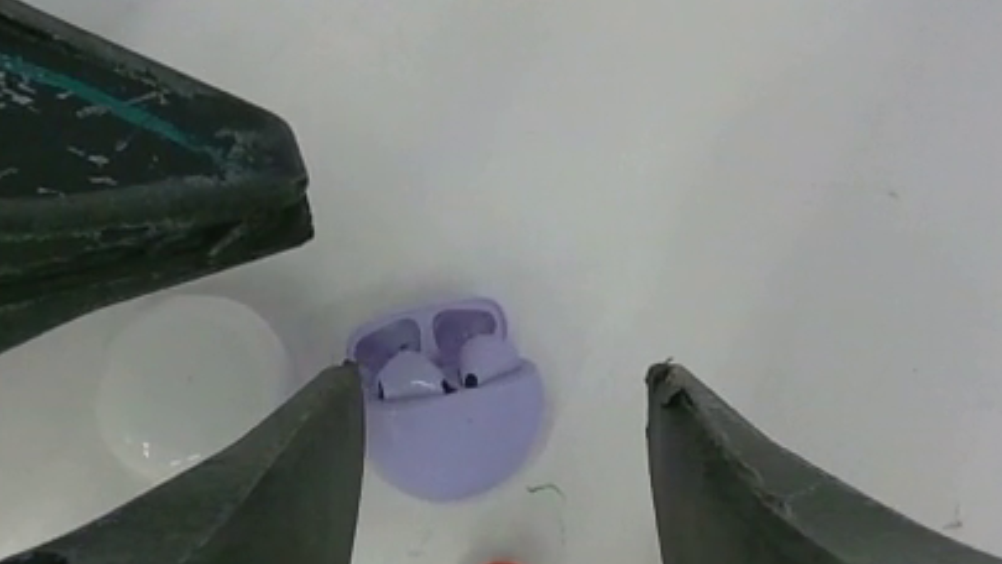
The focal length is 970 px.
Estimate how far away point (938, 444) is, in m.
0.293
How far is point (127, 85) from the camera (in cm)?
10.6
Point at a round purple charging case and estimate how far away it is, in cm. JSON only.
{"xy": [449, 441], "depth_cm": 24.6}
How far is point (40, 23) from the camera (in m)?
0.108
